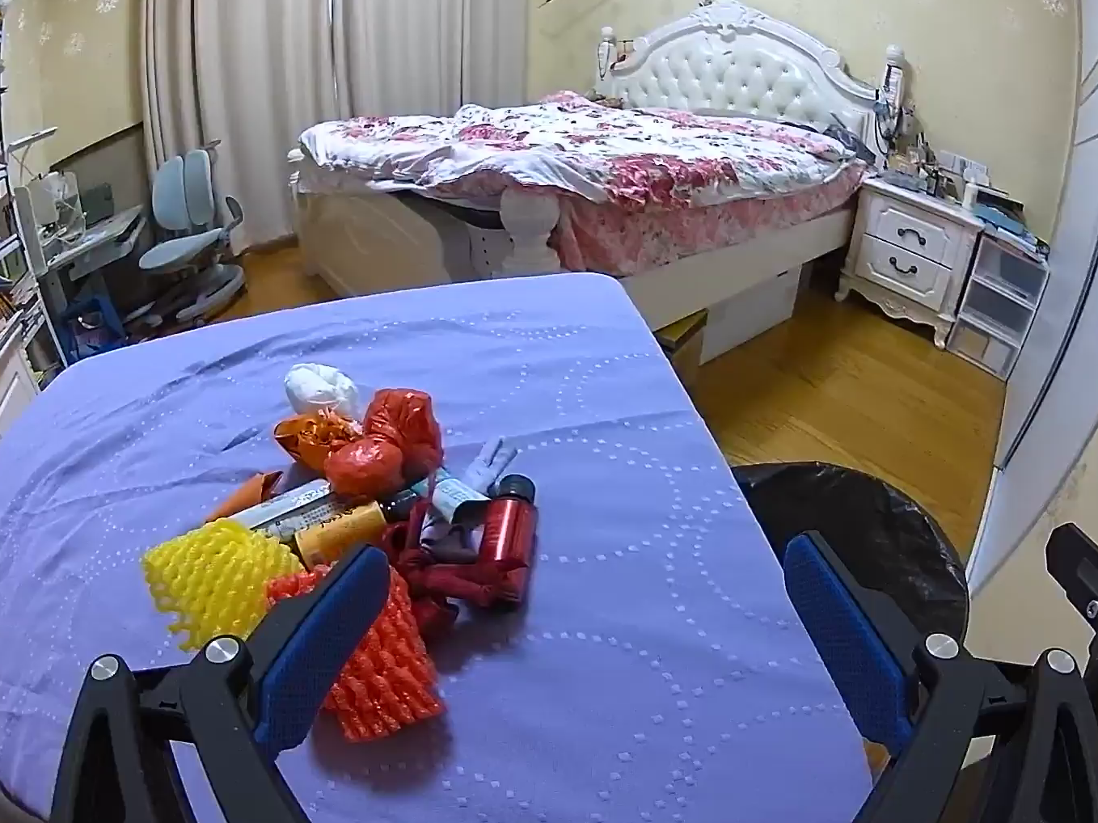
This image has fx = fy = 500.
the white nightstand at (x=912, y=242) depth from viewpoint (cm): 155
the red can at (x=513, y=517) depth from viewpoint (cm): 23
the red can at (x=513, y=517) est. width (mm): 25
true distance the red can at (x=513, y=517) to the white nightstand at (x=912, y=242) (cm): 200
